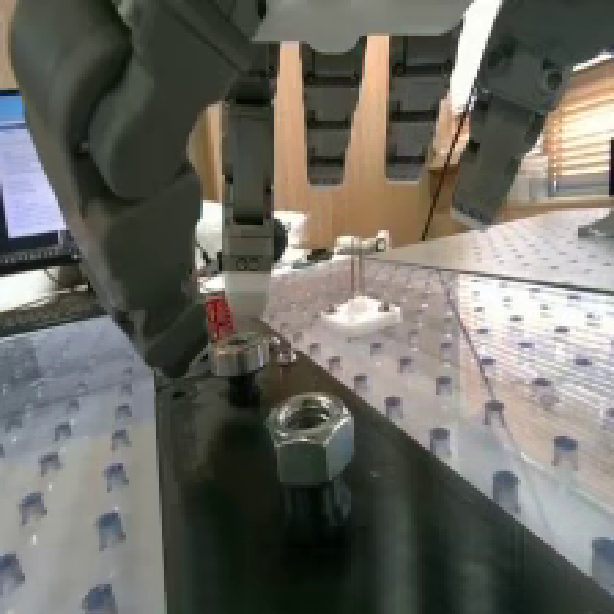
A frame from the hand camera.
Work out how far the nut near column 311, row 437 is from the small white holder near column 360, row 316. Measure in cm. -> 14.7 cm
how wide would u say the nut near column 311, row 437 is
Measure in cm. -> 1.8 cm
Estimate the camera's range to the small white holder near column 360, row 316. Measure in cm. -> 22.2 cm
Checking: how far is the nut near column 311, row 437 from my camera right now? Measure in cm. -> 8.0 cm
